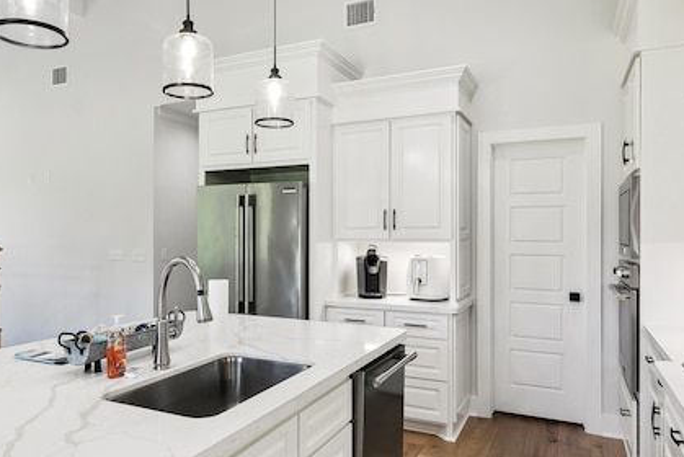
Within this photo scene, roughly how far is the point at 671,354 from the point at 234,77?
331cm

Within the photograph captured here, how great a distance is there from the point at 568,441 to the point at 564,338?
0.72 meters

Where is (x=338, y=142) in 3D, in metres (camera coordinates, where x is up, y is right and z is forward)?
(0.65, -0.04, 4.28)

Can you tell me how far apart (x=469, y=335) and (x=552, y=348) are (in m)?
0.58

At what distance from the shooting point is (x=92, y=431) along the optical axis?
1.20 metres

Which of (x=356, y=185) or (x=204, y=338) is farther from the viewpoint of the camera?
(x=356, y=185)

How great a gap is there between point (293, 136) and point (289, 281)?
1.06 metres

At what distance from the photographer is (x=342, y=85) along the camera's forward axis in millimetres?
4189

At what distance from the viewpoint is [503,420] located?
428 cm

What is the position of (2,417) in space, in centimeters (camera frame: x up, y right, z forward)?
(-46, -82, 125)

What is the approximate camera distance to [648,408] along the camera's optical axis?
9.71 feet

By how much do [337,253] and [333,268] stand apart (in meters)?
0.13

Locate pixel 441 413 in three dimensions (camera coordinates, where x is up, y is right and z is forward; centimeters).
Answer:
(-126, 66, 384)

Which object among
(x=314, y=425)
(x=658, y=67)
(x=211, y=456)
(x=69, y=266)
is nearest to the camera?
(x=211, y=456)

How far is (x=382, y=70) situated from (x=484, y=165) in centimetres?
111

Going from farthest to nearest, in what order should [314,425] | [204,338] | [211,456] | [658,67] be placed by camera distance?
[658,67]
[204,338]
[314,425]
[211,456]

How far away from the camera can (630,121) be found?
3.39 meters

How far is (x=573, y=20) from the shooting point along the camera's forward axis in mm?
4123

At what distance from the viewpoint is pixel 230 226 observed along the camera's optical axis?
4122 millimetres

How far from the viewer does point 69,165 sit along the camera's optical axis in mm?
5853

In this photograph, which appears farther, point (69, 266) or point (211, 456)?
point (69, 266)

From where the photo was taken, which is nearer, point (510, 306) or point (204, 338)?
point (204, 338)

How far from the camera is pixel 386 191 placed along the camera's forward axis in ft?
13.6
